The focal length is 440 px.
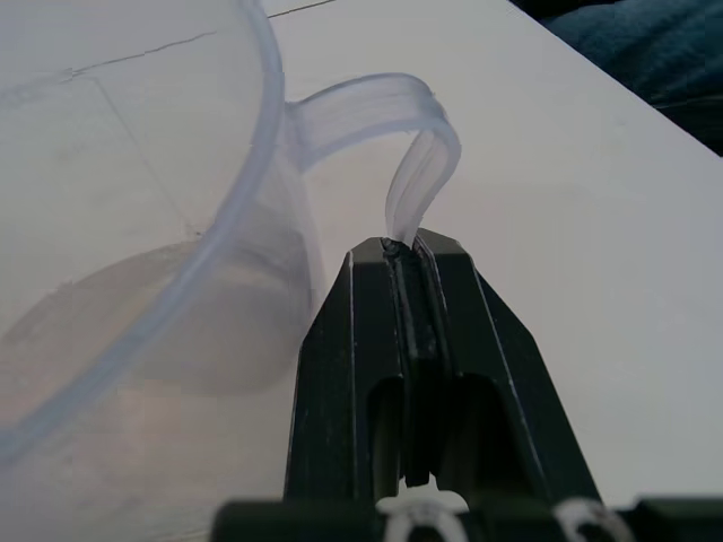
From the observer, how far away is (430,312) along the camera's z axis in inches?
2.50

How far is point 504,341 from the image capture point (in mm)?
62

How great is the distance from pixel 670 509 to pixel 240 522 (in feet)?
0.168

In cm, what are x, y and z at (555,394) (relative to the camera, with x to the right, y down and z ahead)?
(2.6, 1.7, 5.9)

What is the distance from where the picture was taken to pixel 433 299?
64 mm

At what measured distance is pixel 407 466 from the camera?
6.7 centimetres

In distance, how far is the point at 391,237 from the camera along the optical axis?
0.082 meters

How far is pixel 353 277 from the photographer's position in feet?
0.229

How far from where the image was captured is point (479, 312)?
0.064m

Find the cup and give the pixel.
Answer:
(125, 326)

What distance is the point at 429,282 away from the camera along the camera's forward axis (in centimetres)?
6.7

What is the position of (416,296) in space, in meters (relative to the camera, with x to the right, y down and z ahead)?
(0.008, 0.004, 0.066)

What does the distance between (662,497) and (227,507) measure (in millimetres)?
54
